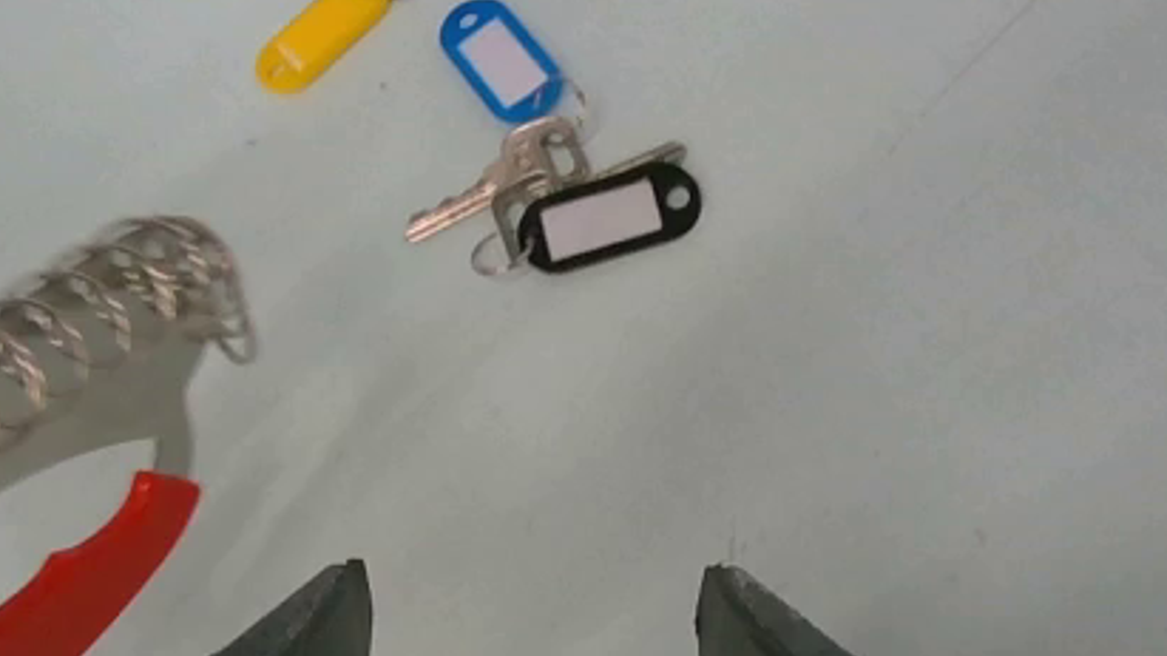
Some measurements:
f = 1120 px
Given a 9 mm finger opening, is the blue-tagged key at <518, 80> narrow enough? Yes or no?
Answer: no
Could you work out how the blue-tagged key at <518, 80> must move to reach the yellow tag at <347, 9>, in terms of the camera's left/right, up/down and forward/back?
Answer: left 52 mm, up 29 mm and forward 22 mm
